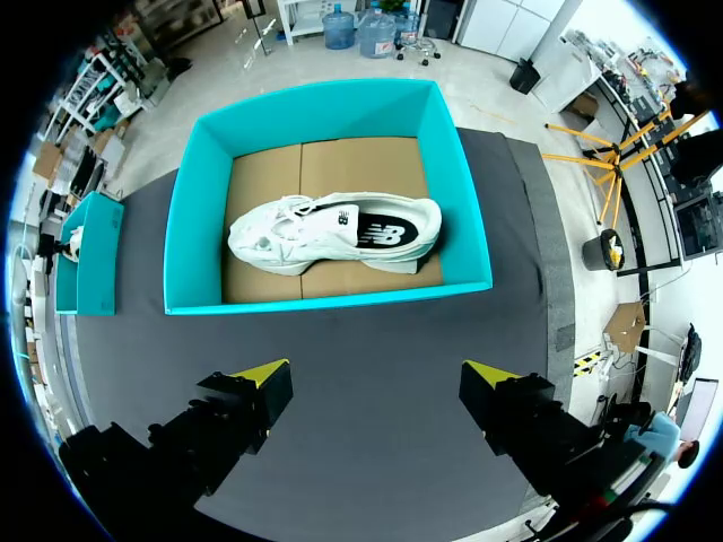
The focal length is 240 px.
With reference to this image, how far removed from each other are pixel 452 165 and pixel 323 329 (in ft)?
0.936

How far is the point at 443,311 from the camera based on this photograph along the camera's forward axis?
35.1 cm

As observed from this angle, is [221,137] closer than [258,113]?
No

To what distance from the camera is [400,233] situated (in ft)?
1.002

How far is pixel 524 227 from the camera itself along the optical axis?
1.232 feet

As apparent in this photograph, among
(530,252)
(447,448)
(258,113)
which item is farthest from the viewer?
(530,252)

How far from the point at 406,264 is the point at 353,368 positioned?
6.74 inches

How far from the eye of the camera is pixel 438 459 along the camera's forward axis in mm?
322

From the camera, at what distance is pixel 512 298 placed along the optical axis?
1.179ft

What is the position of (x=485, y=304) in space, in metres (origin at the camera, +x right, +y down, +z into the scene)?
(0.175, 0.042, 0.356)

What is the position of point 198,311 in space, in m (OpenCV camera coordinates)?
(-0.191, 0.035, 0.199)

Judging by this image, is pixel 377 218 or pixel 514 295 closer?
pixel 377 218

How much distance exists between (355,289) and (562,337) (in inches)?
16.31

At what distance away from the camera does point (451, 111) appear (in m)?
1.275

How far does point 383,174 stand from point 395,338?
0.261 m

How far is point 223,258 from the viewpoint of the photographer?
1.113 feet

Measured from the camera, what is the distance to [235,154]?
34.5 cm
